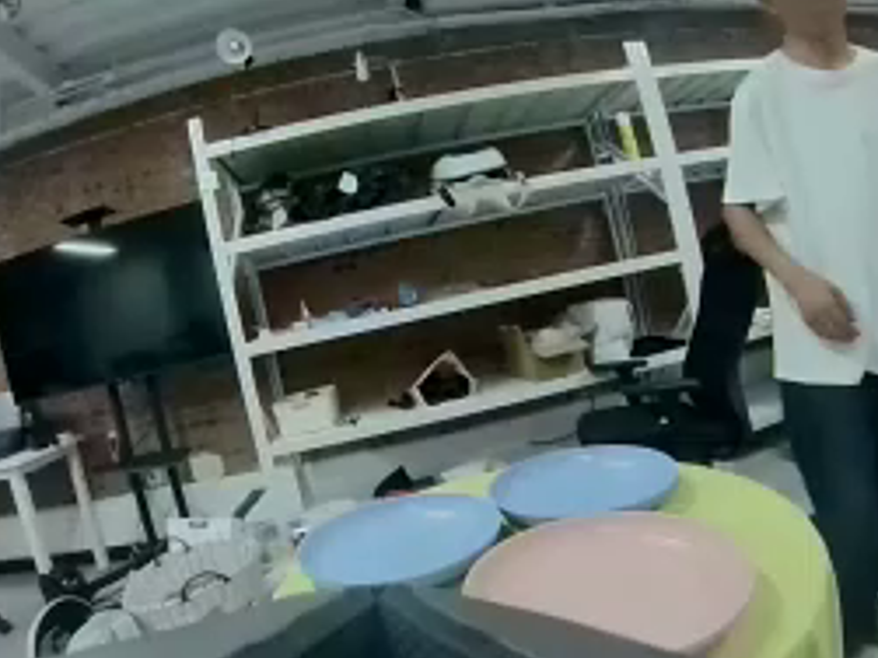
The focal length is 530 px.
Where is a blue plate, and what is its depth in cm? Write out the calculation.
Location: (589, 481)
Edge pixels: (495, 493), (675, 470)
Apparent size = √((675 - 495)² + (493 - 470)²) = 181 px
Real size ≈ 24.4 cm
Distance = focal length · real size / apparent size = 530 · 24.4 / 181 = 71.4 cm
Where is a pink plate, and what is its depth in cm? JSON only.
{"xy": [659, 579], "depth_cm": 43.0}
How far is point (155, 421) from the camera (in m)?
2.422
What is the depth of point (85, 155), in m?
2.701
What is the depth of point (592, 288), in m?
2.732
